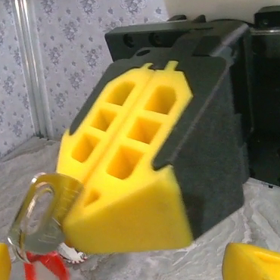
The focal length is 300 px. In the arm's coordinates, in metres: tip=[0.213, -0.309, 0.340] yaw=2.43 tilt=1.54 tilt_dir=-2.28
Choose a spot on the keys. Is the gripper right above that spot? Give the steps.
Keys: pixel (46, 227)
Spot straight below the gripper: (116, 259)
Error right in the picture ≈ -0.020 m
Error up in the picture ≈ 0.000 m
Picture right, in the arm's axes = (cos(yaw), sin(yaw)) = (cos(2.43), sin(2.43)) = (-0.757, 0.653)
Picture up, in the arm's axes = (-sin(yaw), cos(yaw)) = (-0.653, -0.757)
Move = error right · picture right + error up · picture up = -0.020 · (-0.757, 0.653) + 0.000 · (-0.653, -0.757) = (0.015, -0.013) m
Goal = tip + move = (0.213, -0.309) + (0.015, -0.013) = (0.228, -0.322) m
Length of the move = √(0.015² + (-0.013)²) = 0.01985 m
Lined up (within 0.02 m)? 0.01985 < 0.02, so yes
